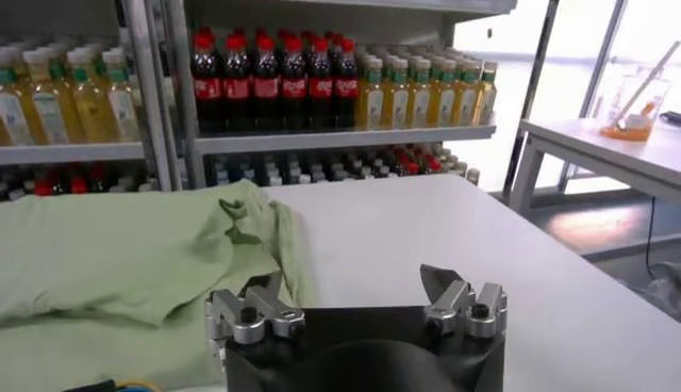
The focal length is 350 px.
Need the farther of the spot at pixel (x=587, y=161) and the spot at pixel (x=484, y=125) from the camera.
The spot at pixel (x=484, y=125).
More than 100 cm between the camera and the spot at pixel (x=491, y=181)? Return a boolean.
True
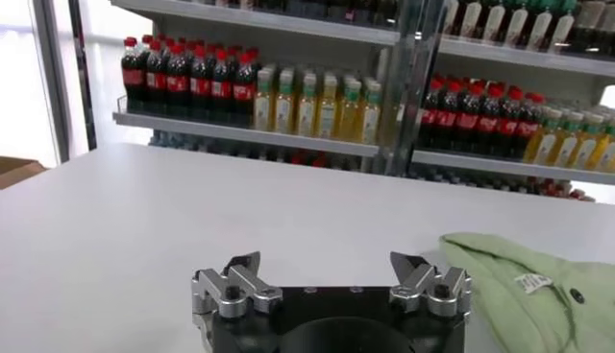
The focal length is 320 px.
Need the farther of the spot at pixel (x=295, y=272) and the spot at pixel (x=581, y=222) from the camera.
The spot at pixel (x=581, y=222).
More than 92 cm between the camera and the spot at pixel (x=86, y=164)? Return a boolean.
False
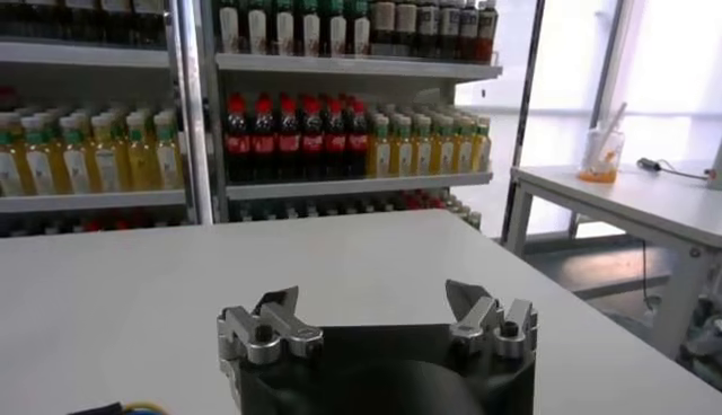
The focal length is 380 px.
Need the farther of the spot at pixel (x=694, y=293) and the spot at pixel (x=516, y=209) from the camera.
The spot at pixel (x=516, y=209).
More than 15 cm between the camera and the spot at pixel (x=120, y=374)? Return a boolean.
True
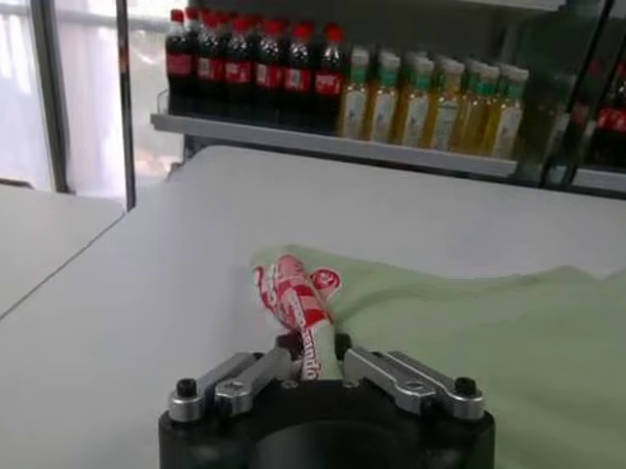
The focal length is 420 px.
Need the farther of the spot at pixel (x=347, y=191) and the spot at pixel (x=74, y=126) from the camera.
The spot at pixel (x=74, y=126).
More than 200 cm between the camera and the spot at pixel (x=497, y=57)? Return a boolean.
False
